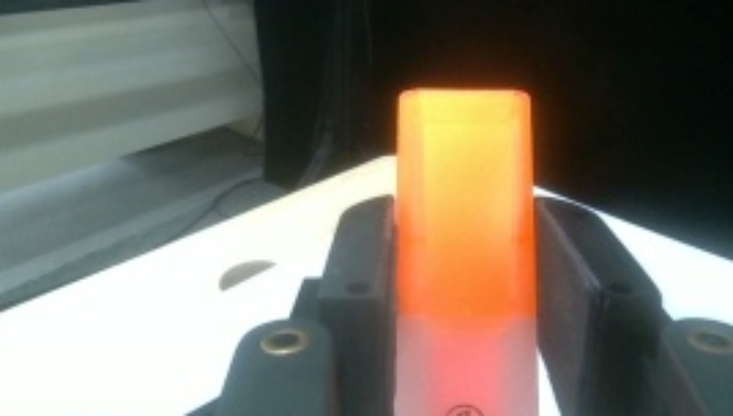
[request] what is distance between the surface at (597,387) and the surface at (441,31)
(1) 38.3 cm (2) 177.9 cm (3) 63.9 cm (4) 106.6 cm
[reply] 4
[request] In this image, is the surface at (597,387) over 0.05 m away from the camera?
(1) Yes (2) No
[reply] 1
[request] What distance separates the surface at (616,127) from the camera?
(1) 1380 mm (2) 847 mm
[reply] 2
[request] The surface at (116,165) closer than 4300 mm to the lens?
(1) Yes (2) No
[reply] 1
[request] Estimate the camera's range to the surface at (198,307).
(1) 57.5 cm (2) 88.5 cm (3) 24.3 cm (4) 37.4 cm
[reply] 4
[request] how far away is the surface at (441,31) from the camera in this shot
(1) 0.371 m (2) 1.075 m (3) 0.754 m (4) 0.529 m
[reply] 2
